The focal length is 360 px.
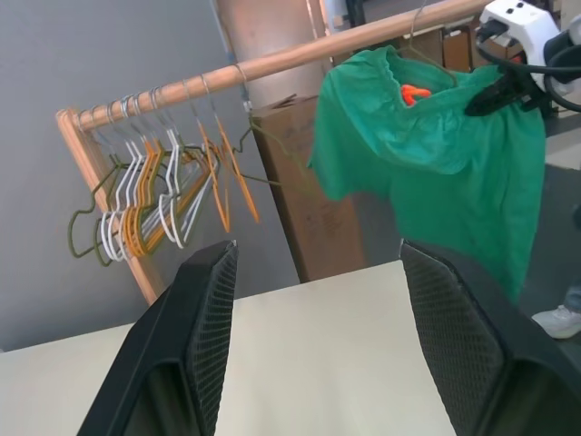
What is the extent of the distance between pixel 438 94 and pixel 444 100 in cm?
1.0

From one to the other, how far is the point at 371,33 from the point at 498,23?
0.140 meters

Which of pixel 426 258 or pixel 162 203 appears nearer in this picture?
pixel 426 258

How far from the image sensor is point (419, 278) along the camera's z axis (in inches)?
3.61

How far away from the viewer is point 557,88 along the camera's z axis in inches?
13.20

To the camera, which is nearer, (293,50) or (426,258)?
(426,258)

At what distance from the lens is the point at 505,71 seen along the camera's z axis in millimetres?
368

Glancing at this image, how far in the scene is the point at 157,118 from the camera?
47.3 centimetres

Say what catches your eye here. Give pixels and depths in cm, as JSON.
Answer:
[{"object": "wooden rail", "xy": [273, 65], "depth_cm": 45.6}, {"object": "shorts", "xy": [437, 159], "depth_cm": 45.1}]

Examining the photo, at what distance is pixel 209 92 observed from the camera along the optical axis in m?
0.459

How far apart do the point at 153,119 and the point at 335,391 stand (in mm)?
412

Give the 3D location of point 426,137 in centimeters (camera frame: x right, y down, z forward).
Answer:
(17.5, -10.7, 46.0)

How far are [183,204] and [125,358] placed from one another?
17.14 inches

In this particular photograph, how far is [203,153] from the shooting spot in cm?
55.1

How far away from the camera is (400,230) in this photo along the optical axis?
0.584m

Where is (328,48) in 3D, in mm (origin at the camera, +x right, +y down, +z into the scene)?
(47, -215, 445)

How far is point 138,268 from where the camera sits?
56.3cm
